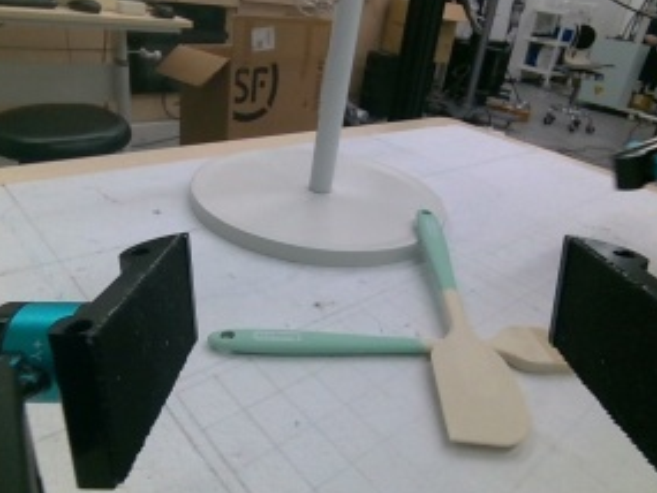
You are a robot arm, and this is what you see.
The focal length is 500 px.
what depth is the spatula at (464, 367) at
About 25.0 cm.
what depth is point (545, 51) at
About 441.6 cm.
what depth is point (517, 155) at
About 63.5 cm.
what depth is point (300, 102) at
About 201.9 cm.
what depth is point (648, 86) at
About 418.4 cm.
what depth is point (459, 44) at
About 352.4 cm.
